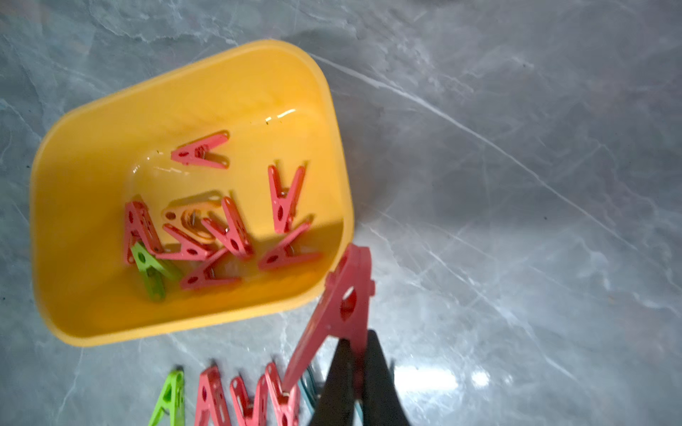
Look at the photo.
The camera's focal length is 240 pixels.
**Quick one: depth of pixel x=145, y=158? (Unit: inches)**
9.2 in

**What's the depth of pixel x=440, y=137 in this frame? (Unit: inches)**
7.9 in

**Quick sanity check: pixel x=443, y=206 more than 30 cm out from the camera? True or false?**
false

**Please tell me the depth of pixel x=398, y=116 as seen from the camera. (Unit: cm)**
20.7 cm

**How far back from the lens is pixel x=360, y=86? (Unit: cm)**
21.5 cm

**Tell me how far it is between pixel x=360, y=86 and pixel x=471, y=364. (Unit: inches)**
9.1 in

